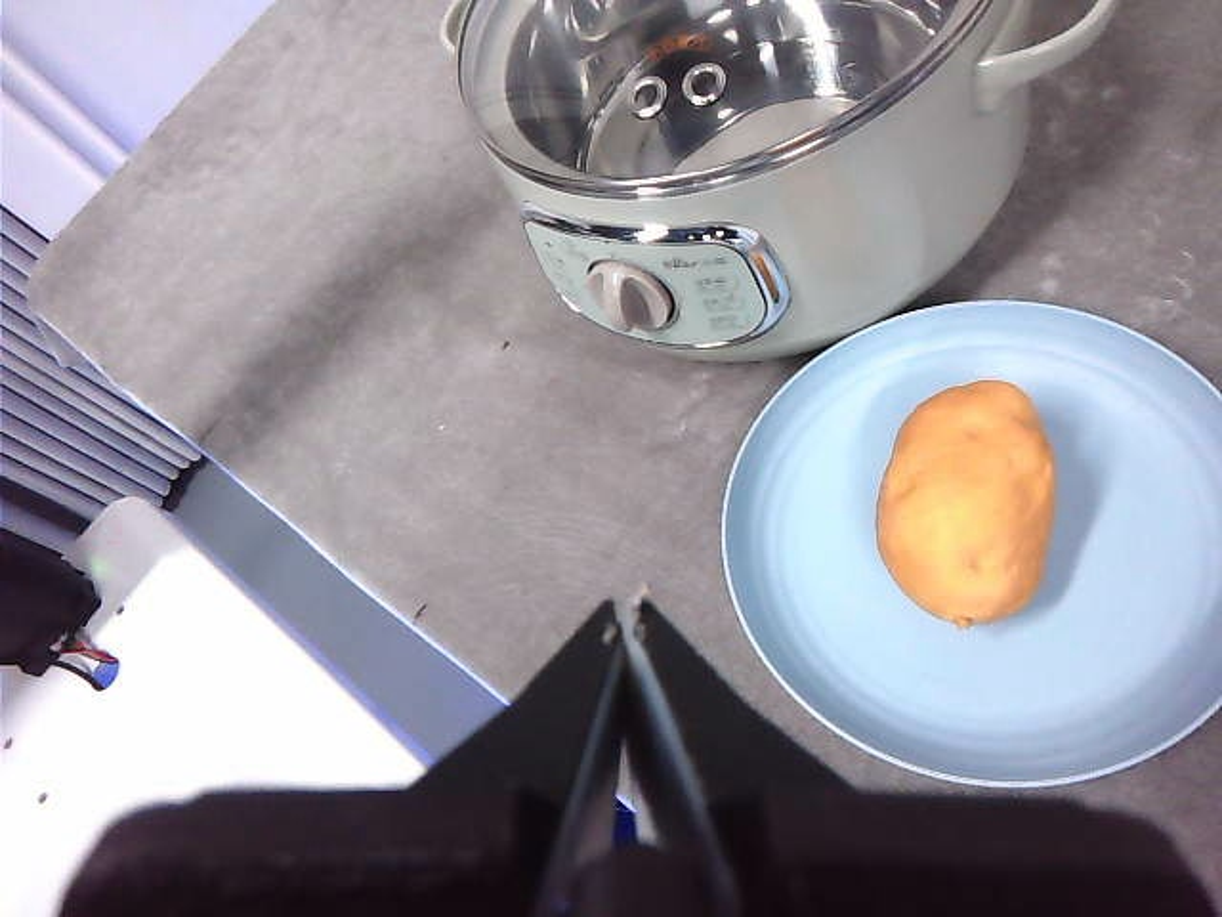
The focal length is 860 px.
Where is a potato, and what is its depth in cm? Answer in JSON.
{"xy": [969, 501], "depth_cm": 30.3}
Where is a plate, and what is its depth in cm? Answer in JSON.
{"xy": [1127, 669], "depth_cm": 31.2}
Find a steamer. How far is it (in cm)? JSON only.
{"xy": [860, 191], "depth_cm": 32.4}
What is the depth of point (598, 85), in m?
0.456
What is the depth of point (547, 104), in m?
0.424
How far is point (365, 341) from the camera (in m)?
0.539
